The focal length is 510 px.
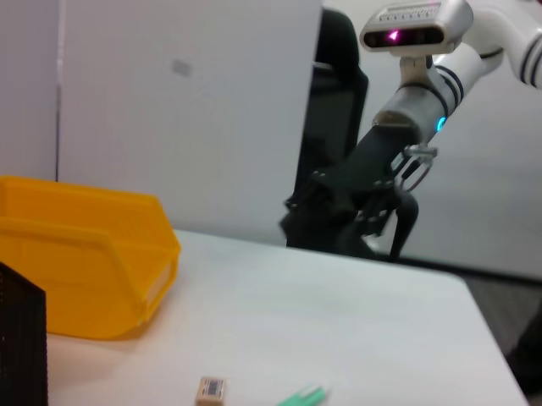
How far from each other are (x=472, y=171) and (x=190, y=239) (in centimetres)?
193.4

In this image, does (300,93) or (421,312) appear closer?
(421,312)

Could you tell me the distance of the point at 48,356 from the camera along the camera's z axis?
1.554 feet

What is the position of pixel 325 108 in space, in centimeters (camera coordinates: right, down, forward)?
(21.7, -34.7, 185.1)

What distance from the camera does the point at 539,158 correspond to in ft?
7.737

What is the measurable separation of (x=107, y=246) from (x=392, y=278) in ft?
1.517

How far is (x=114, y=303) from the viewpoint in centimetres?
48.7

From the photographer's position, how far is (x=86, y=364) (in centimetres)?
47.1

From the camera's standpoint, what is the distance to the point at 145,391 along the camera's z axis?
0.445 m

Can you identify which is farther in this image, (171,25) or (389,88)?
(389,88)

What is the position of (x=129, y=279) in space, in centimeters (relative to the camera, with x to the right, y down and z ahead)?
(-12.4, 6.8, 47.4)

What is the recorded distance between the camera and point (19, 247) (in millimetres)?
481

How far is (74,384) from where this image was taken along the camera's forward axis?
441 mm

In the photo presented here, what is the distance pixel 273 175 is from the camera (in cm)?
84.4

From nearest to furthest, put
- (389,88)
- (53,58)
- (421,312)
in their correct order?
(421,312) → (53,58) → (389,88)

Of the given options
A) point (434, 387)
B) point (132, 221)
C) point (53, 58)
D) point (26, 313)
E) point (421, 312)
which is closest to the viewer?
point (26, 313)

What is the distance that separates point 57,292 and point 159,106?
418 mm

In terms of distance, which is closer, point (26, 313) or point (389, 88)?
point (26, 313)

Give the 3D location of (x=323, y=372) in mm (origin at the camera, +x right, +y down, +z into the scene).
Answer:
(58, 165, 509)

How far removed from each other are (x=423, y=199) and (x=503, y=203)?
0.365 meters

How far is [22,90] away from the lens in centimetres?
71.5

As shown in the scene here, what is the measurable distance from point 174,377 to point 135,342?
0.225ft

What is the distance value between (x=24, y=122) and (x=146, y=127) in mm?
184
